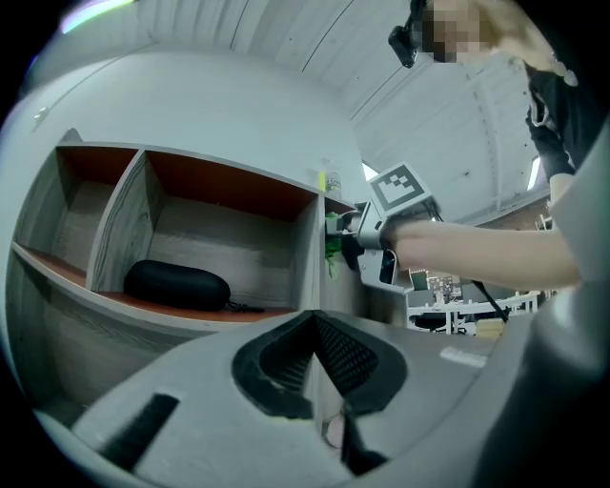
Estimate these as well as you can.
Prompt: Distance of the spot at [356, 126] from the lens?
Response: I'd estimate 142.3 centimetres.

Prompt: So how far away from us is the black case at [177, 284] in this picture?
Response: 14.9 centimetres from the camera.

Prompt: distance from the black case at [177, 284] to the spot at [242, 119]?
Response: My estimate is 52.8 centimetres.

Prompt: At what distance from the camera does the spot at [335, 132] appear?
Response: Its depth is about 63.4 centimetres.

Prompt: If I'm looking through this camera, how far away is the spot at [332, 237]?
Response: Estimated at 24.6 centimetres.

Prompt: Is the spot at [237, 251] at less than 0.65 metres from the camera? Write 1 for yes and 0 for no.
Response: 1

